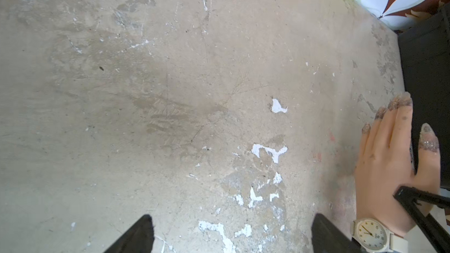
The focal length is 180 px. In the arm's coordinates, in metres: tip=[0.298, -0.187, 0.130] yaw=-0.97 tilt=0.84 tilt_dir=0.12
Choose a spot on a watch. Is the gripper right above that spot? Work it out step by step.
Watch: pixel (370, 234)
Going straight down, the gripper lands at: (184, 198)
Offset right in the picture ≈ 0.194 m
Offset up in the picture ≈ -0.039 m
Picture right, in the arm's axes = (cos(yaw), sin(yaw)) = (cos(-0.97), sin(-0.97)) = (0.565, -0.825)
Picture up, in the arm's axes = (-sin(yaw), cos(yaw)) = (0.825, 0.565)
Move = offset right × picture right + offset up × picture up = 0.194 × (0.565, -0.825) + (-0.039) × (0.825, 0.565) = (0.077, -0.182) m
Goal = tip + move = (0.298, -0.187) + (0.077, -0.182) = (0.375, -0.369) m
Length of the move = √(0.077² + (-0.182)²) = 0.198 m
Lined up (within 0.02 m)? 0.198 ≥ 0.02, so no
